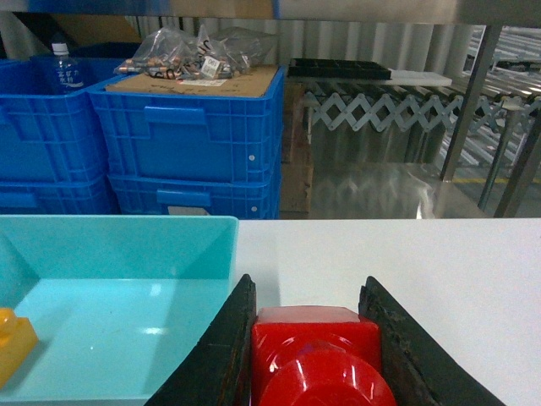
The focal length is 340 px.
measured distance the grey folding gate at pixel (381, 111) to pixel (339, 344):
63.1 in.
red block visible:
Yes.
